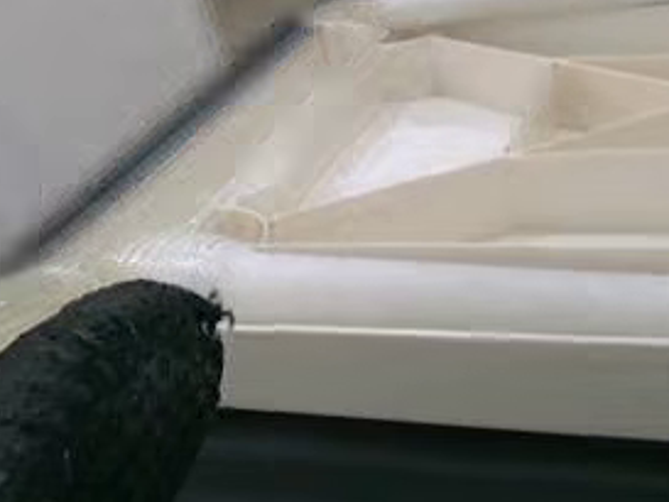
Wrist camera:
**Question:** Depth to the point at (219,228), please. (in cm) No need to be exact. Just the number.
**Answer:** 38

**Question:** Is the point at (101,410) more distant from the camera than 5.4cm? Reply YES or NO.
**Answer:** YES

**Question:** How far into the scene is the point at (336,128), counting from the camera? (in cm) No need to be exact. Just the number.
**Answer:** 48

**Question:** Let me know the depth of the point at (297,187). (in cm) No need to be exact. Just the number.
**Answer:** 44

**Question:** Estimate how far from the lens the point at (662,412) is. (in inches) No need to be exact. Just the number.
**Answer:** 10

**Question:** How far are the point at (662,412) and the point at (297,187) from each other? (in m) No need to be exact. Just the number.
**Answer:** 0.21

